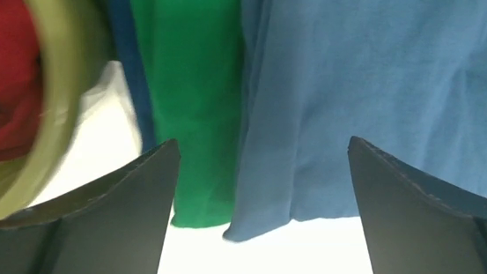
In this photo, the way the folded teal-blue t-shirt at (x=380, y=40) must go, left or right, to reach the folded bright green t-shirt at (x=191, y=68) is left.
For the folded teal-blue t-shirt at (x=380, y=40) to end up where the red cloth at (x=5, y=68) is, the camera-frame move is 0.189 metres left, 0.019 metres down and 0.032 metres back.
